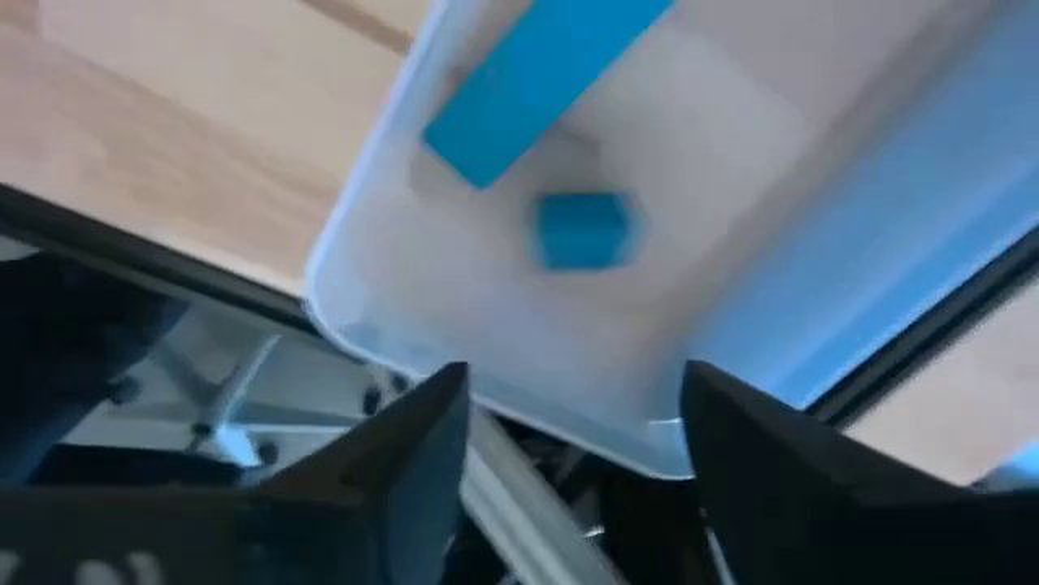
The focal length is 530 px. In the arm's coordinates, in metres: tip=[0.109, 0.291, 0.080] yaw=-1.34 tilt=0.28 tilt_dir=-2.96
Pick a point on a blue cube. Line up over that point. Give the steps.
Blue cube: at (582, 228)
Spot straight below the gripper: (563, 238)
Error right in the picture ≈ 0.005 m
Error up in the picture ≈ 0.003 m
Picture right, in the arm's axes = (cos(yaw), sin(yaw)) = (cos(-1.34), sin(-1.34)) = (0.229, -0.973)
Picture up, in the arm's axes = (-sin(yaw), cos(yaw)) = (0.973, 0.229)
Move = error right × picture right + error up × picture up = 0.005 × (0.229, -0.973) + 0.003 × (0.973, 0.229) = (0.004, -0.004) m
New position = tip + move = (0.109, 0.291) + (0.004, -0.004) = (0.113, 0.287) m
Distance to move = √(0.004² + (-0.004)²) = 0.006 m
Already lined up (within 0.02 m)? 0.006 < 0.02, so yes
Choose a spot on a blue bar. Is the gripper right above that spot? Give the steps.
Blue bar: at (544, 82)
Spot straight below the gripper: (563, 238)
Error right in the picture ≈ -0.007 m
Error up in the picture ≈ 0.046 m
Picture right, in the arm's axes = (cos(yaw), sin(yaw)) = (cos(-1.34), sin(-1.34)) = (0.229, -0.973)
Picture up, in the arm's axes = (-sin(yaw), cos(yaw)) = (0.973, 0.229)
Move = error right × picture right + error up × picture up = -0.007 × (0.229, -0.973) + 0.046 × (0.973, 0.229) = (0.043, 0.017) m
New position = tip + move = (0.109, 0.291) + (0.043, 0.017) = (0.152, 0.308) m
Distance to move = √(0.043² + 0.017²) = 0.046 m
Lined up (within 0.02 m)? 0.046 ≥ 0.02, so no
